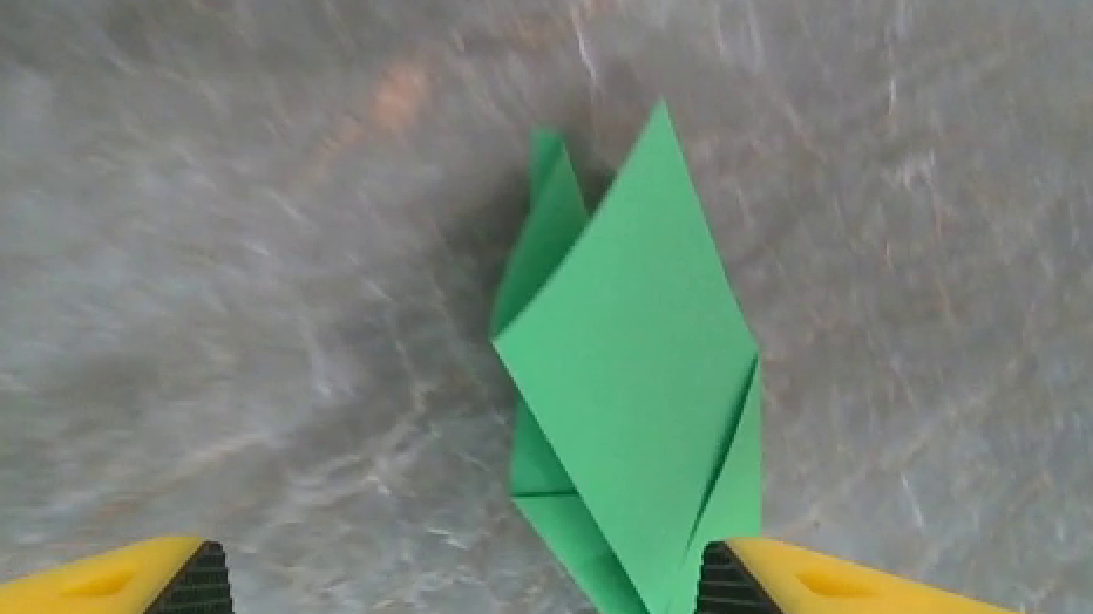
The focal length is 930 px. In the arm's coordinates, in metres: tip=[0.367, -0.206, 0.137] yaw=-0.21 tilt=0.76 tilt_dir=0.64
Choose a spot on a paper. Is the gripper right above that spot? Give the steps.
Paper: at (627, 348)
Where the gripper would land: (171, 453)
Offset right in the image ≈ 0.104 m
Offset up in the image ≈ 0.020 m
Image right, in the arm's axes = (cos(yaw), sin(yaw)) = (cos(-0.21), sin(-0.21)) = (0.978, -0.208)
Image up, in the arm's axes = (-sin(yaw), cos(yaw)) = (0.208, 0.978)
Move = offset right * image right + offset up * image up = 0.104 * (0.978, -0.208) + 0.020 * (0.208, 0.978) = (0.106, -0.002) m
New position = tip + move = (0.367, -0.206) + (0.106, -0.002) = (0.473, -0.208) m
Length of the move = sqrt(0.106^2 + (-0.002)^2) = 0.106 m
Lined up (within 0.02 m)? 0.106 >= 0.02, so no
